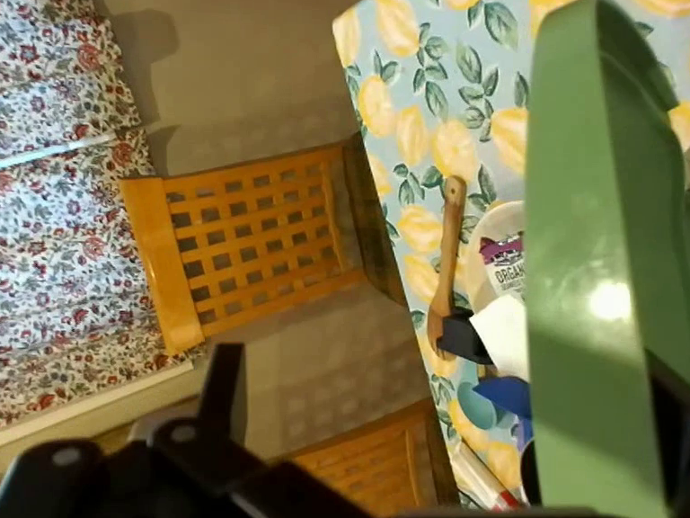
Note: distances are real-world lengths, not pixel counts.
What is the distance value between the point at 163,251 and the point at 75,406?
16.51 inches

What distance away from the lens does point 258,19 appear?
1795mm

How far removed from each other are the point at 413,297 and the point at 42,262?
0.952 meters

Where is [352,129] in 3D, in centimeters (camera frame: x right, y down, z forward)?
(1.9, -37.1, 192.1)

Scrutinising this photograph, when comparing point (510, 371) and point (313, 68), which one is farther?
point (313, 68)

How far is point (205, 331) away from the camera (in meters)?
1.570

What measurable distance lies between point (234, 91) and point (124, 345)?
2.379 feet

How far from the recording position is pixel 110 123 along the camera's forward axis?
1.566 m

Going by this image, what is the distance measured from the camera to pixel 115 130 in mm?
1573

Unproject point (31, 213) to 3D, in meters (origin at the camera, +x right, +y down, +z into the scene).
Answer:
(-0.720, -0.104, 1.475)

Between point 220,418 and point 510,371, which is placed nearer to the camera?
point 220,418

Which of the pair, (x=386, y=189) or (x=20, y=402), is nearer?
(x=386, y=189)

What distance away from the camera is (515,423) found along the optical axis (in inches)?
32.39

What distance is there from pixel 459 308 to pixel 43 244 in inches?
41.32

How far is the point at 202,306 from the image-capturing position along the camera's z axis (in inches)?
61.36

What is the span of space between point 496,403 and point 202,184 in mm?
961

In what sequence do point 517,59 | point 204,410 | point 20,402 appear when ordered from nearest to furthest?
1. point 204,410
2. point 517,59
3. point 20,402

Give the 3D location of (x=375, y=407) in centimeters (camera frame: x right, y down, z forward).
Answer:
(8.7, 44.1, 194.7)

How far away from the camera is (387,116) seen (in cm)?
88.0

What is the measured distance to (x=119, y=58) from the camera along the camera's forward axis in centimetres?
156.1

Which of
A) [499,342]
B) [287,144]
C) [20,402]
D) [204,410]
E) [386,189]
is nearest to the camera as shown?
[204,410]

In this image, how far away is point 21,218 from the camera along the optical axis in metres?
1.462

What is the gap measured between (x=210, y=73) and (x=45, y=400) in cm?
91.6
